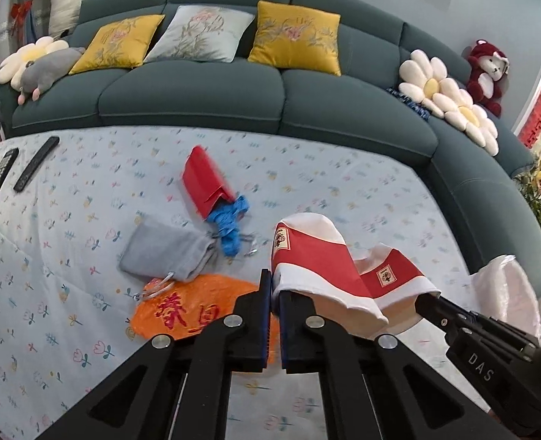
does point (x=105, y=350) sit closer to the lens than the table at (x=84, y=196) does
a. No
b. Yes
b.

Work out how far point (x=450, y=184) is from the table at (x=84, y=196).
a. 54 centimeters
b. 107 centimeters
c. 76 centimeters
b.

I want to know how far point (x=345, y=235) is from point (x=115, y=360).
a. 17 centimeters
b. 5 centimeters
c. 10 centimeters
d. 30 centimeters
d.

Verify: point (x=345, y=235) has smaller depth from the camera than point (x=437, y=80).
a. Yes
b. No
a.

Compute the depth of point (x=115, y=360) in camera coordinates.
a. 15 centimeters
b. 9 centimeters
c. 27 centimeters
a.

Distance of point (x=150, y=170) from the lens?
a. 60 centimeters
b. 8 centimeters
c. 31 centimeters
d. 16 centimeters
c.

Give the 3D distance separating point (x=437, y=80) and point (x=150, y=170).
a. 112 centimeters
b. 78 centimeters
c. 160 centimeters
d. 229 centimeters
c.

